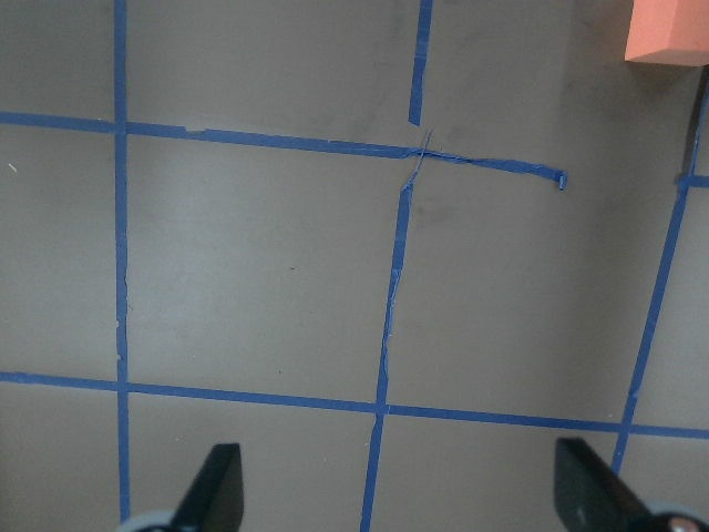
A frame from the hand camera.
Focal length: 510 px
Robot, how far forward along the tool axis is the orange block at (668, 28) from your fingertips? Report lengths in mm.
Approximately 230 mm.
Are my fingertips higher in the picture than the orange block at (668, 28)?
No.
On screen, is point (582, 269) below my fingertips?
No.
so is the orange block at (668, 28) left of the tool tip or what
No.
